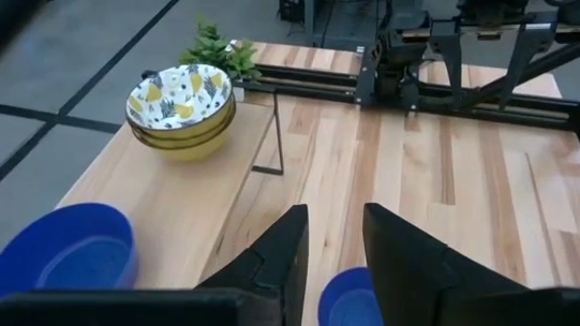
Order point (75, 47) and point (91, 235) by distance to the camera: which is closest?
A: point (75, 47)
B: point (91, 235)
B
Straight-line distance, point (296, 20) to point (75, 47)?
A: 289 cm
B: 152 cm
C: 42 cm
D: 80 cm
B
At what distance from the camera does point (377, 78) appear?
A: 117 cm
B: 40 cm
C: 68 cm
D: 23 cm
C
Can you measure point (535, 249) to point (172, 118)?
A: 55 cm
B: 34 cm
A
